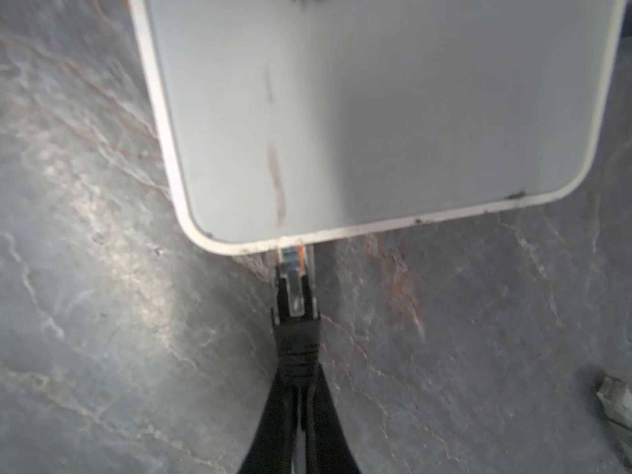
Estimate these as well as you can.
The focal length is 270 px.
Which of the spot at [377, 396] or the spot at [192, 117] is the shorter distance from the camera?
the spot at [192, 117]
Is it the case that the spot at [463, 250] lies farther from the camera than the spot at [34, 341]?
yes
What's the camera's distance to the spot at [444, 254] in millimetres? A rough figure will do. Say it as you would aloud.
ninety-nine millimetres
Please verify whether the lens is less than 130 millimetres from the spot at [477, 231].
yes
is the camera less than 200 millimetres away from the spot at [11, 426]
yes
What's the length of the vector from the spot at [377, 396] to the spot at [192, 117] in millimetres? A rough figure will do. Say it as you would aloud.
one hundred fourteen millimetres
How far apart are the spot at [463, 250] and the spot at [444, 254] in real space, point to point in millimetres? A rough figure will do. Say it as you would aloud.
eight millimetres
